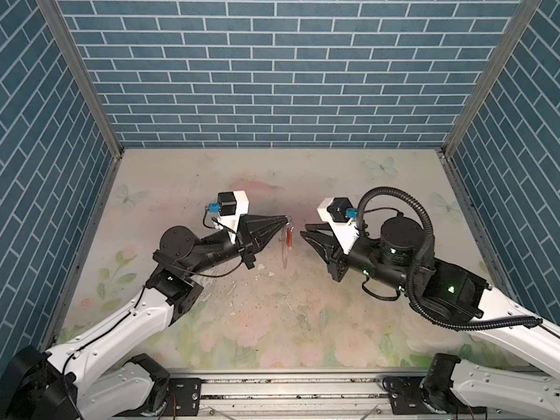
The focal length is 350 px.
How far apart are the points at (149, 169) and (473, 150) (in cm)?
107.7
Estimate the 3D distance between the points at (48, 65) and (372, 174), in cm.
99.5
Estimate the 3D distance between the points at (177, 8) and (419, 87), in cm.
74.2
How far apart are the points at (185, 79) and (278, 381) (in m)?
0.851
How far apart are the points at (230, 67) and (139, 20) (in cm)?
26.7
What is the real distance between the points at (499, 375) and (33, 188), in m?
1.031
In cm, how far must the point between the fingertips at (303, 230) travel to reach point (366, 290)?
15.2
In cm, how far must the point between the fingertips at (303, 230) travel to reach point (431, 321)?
25.7
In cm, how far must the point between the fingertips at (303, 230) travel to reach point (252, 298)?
33.7
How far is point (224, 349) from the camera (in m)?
0.818
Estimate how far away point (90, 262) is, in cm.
96.1
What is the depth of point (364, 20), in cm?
91.8
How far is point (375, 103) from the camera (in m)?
1.123
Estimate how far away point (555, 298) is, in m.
0.812
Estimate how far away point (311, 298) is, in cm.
89.5
